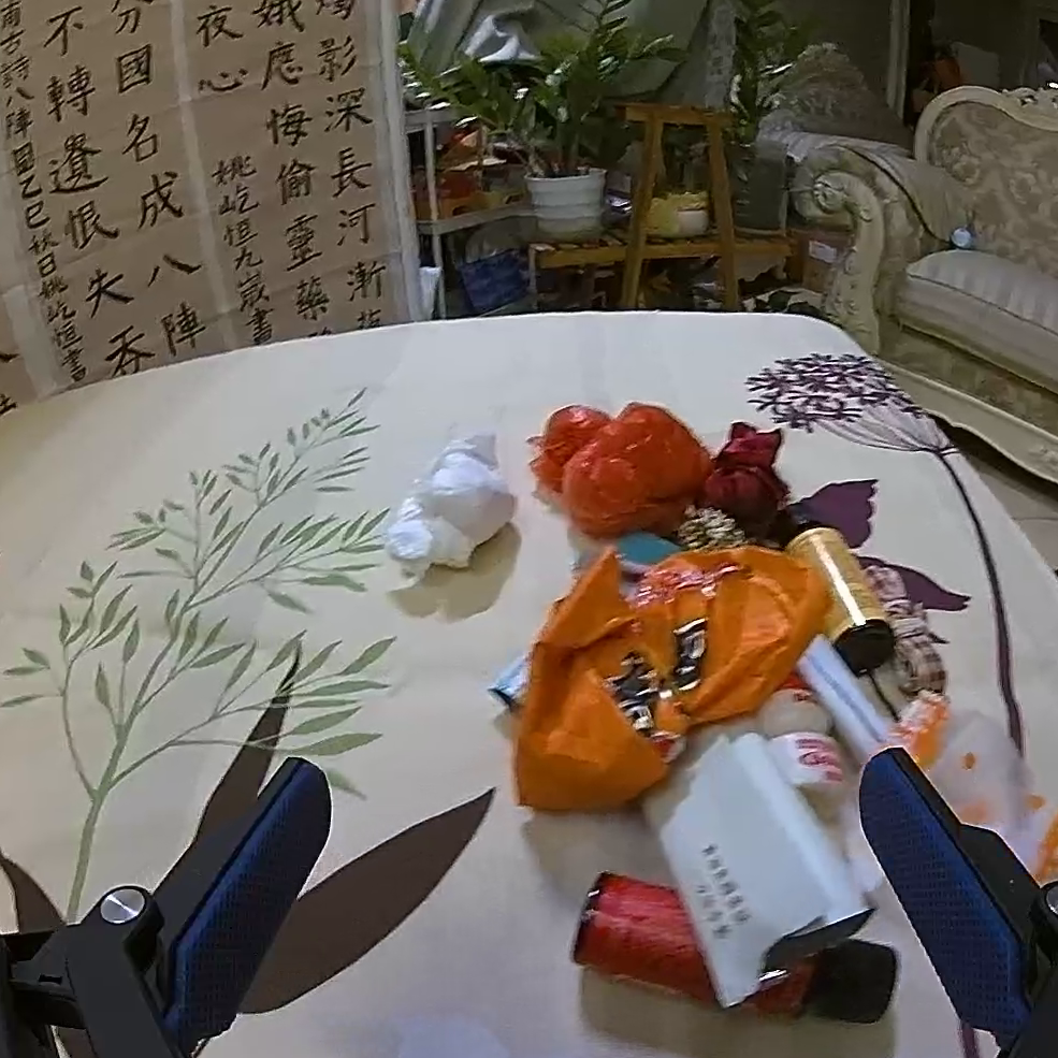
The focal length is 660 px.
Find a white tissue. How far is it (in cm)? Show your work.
Location: (462, 503)
Edge pixels: (422, 478), (487, 539)
Size in the image = √((487 − 422)² + (539 − 478)²) = 89 px
Physical size ≈ 3.3 cm
Distance = focal length × physical size ÷ size in the image = 660 × 3.3 ÷ 89 = 24.5 cm
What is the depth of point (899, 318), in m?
1.41
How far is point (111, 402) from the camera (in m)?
0.40
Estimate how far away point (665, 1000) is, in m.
0.13
